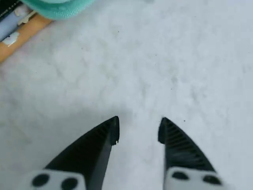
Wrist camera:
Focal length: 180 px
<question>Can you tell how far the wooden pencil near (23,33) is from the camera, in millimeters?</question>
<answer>149 millimeters</answer>
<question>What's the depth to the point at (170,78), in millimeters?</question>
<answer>187 millimeters</answer>
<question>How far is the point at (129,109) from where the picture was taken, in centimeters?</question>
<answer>16.8 centimeters</answer>
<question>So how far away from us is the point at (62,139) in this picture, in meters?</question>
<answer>0.149 meters</answer>
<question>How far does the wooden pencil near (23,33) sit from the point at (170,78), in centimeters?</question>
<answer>14.1 centimeters</answer>
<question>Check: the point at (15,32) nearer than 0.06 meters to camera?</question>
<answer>no</answer>
